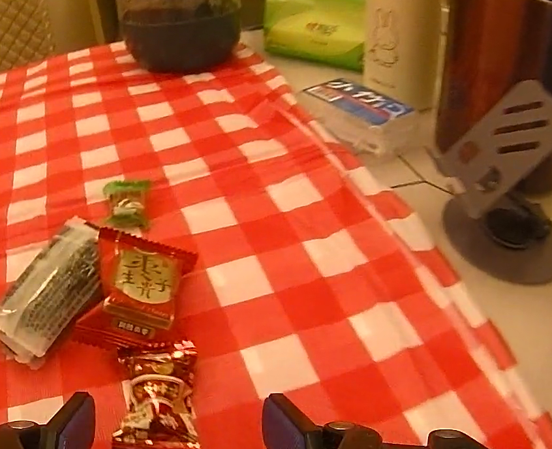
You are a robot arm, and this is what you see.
What depth would a depth sensor at the camera report for the surface at x=325, y=283? Use m.
0.252m.
Give me the range from the camera to the surface at x=477, y=25. Use m.
0.296m.
Compared with the surface at x=430, y=263, is the surface at x=436, y=127 closer to the camera? (yes/no)
No.
Now find how far the surface at x=436, y=127 is from the surface at x=477, y=25. Use m.
0.098m.
Identify the one closer to the camera: the surface at x=44, y=192 or the surface at x=278, y=440.
The surface at x=278, y=440.
Could you estimate how far the surface at x=222, y=94 is from the camera? Use m.
0.435m.
Estimate the distance that separates the surface at x=430, y=263 and the surface at x=44, y=192. Use m.
0.258m.
